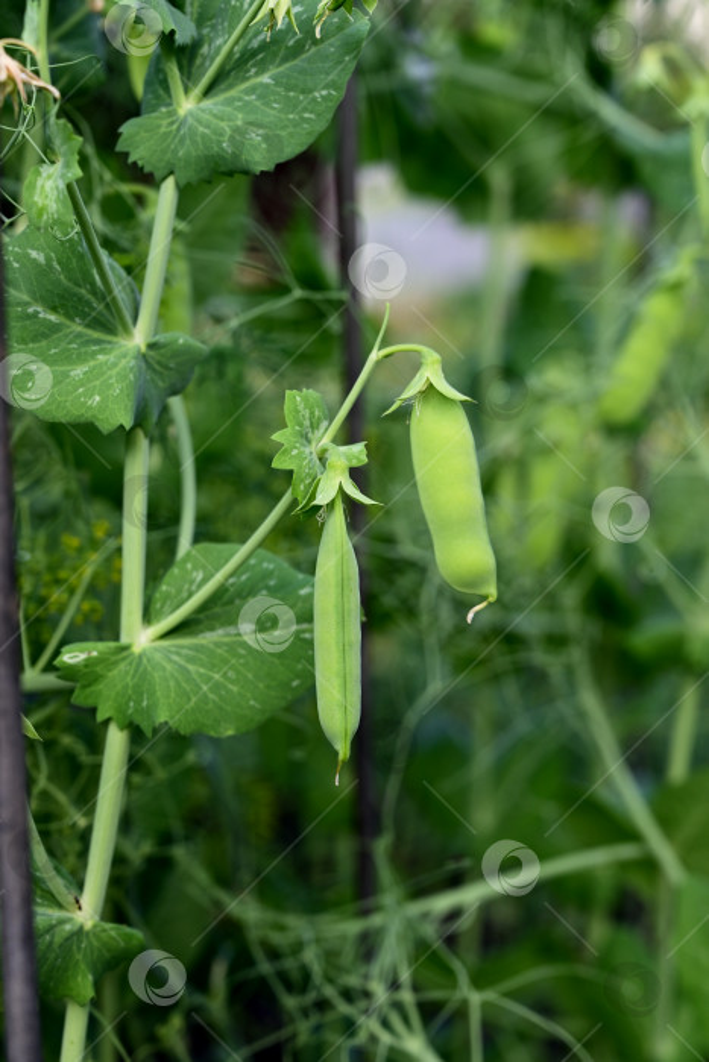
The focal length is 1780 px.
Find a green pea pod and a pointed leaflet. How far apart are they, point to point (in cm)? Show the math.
Green pea pod: at (337, 633), depth ~ 40.3 cm
Pointed leaflet: at (208, 651), depth ~ 45.0 cm
Gap across the image ~ 3.4 cm
Depth gap = 45.0 - 40.3 = 4.7 cm
Straight-line distance = sqrt(gap across the image**2 + depth gap**2) = sqrt(3.4**2 + 4.7**2) = 5.8 cm
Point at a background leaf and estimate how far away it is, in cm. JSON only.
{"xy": [84, 342], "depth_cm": 44.1}
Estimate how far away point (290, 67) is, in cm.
43.5
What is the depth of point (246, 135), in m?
0.436
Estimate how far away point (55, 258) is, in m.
0.428
